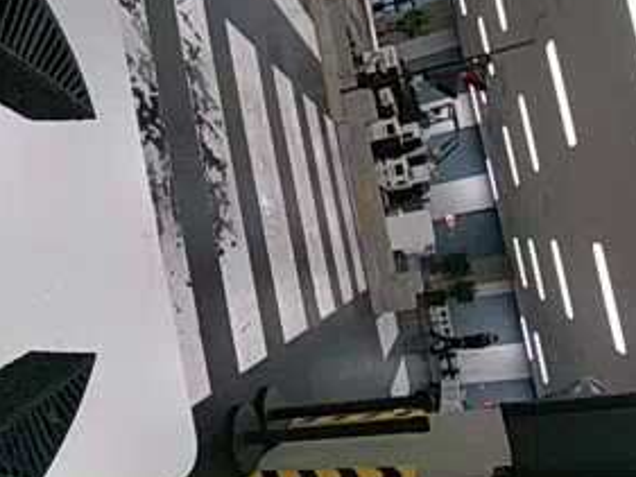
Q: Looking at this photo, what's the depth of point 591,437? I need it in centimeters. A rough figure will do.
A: 138 cm
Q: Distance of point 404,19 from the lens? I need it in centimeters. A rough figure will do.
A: 1427 cm
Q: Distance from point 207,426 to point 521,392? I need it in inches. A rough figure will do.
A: 547 in
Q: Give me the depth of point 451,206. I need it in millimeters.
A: 15008 mm
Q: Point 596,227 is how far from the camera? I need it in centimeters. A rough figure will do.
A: 587 cm
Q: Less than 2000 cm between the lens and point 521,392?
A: yes
